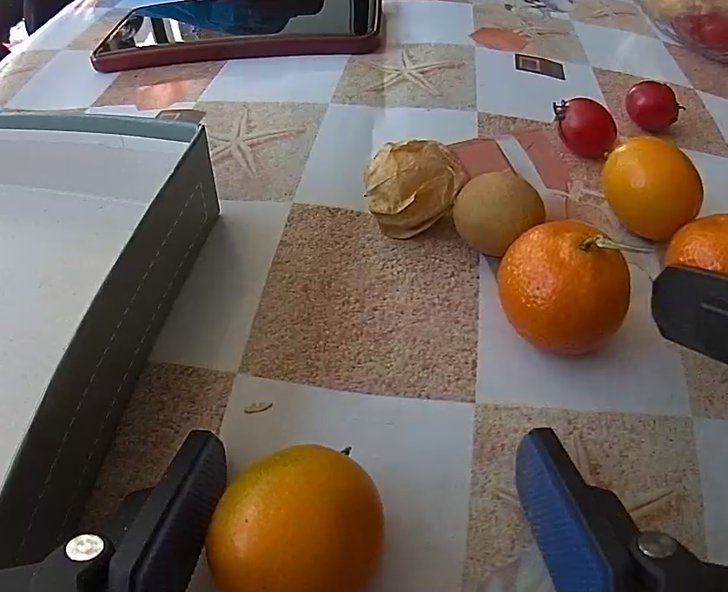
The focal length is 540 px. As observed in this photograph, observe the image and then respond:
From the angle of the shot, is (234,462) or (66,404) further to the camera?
(234,462)

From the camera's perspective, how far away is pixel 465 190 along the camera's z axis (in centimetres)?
15.0

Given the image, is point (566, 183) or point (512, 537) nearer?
point (512, 537)

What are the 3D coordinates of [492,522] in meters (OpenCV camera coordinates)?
(0.029, 0.051, 0.111)

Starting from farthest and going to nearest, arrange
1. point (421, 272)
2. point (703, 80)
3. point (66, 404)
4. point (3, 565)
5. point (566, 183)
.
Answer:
point (703, 80), point (566, 183), point (421, 272), point (66, 404), point (3, 565)

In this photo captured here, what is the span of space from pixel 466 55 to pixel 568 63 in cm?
5.5

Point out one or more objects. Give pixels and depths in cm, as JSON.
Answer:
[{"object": "loose orange", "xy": [294, 535], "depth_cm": 8.5}, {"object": "worktop", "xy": [382, 354], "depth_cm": 14.0}]

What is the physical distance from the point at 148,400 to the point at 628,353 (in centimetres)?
13.2

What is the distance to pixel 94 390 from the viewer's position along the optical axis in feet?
0.365

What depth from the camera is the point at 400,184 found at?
152 mm

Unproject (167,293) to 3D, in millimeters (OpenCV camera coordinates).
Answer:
(-56, -1, 144)

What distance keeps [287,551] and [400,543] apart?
0.035 m

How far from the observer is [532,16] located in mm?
281

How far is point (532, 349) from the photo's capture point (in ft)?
0.457

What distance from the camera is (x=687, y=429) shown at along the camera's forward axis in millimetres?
122

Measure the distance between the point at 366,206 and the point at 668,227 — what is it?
3.95 inches

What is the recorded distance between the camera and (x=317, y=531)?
0.086 metres

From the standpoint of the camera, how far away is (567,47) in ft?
0.835
